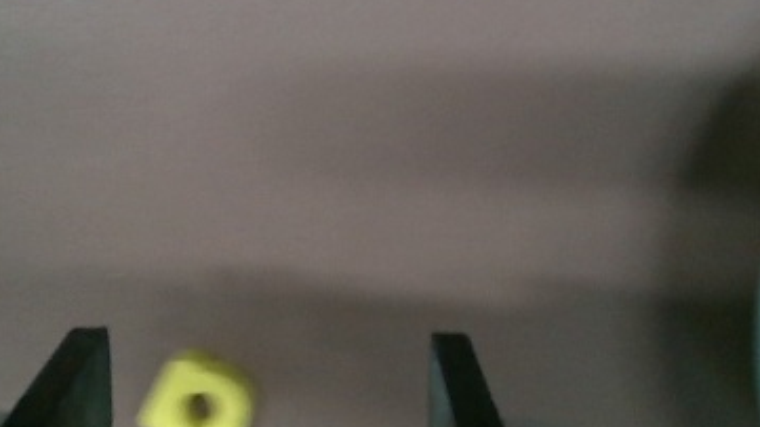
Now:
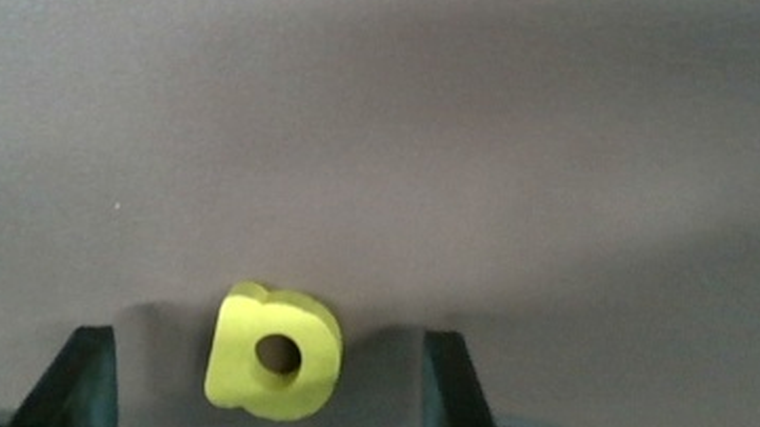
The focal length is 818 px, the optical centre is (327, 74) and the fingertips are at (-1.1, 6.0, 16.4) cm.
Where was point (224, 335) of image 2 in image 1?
[167, 385]
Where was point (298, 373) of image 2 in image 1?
[216, 422]
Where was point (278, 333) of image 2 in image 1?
[207, 393]
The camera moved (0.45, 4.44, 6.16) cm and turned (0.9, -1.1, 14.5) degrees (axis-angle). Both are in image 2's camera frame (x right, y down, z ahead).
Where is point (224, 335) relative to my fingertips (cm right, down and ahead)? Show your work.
In image 1: (167, 385)
Lens distortion: small
Corrected for the turn = (167, 385) rotated by (-0.9, 1.1, -14.5) degrees = (267, 427)
Disparity in y = 427 - 335 = 92 px
Pixels from centre = 427 - 74 = 353 px
Depth = (focal length * move down - pixels from centre * move ahead) / disparity = (818 * 4.44 - 353 * 6.16) / 92 = (3631.92 - 2174.48) / 92 = 1457.44 / 92 = 15.8 cm
Right of the camera = (x - centre x) * depth / focal length = (224 - 327) * 15.8 / 818 = -2.0 cm
Down from the camera = (y - centre y) * depth / focal length = (335 - 74) * 15.8 / 818 = 5.0 cm
From the fingertips = (right, down, depth) - fingertips = (-2.0, 5.0, 15.8) - (-1.1, 6.0, 16.4) = (-0.9, -1.0, -0.6) cm
Between the fingers? yes
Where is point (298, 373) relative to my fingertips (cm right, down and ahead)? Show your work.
In image 1: (216, 422)
Lens distortion: small
Corrected for the turn = (216, 422) rotated by (-0.9, 1.1, -14.5) degrees = (324, 452)
Disparity in y = 452 - 373 = 79 px
Pixels from centre = 452 - 74 = 378 px
Depth = (focal length * move down - pixels from centre * move ahead) / disparity = (818 * 4.44 - 378 * 6.16) / 79 = (3631.92 - 2328.48) / 79 = 1303.44 / 79 = 16.5 cm
Right of the camera = (x - centre x) * depth / focal length = (298 - 327) * 16.5 / 818 = -0.6 cm
Down from the camera = (y - centre y) * depth / focal length = (373 - 74) * 16.5 / 818 = 6.0 cm
From the fingertips = (right, down, depth) - fingertips = (-0.6, 6.0, 16.5) - (-1.1, 6.0, 16.4) = (0.5, 0.0, 0.1) cm
Between the fingers? yes
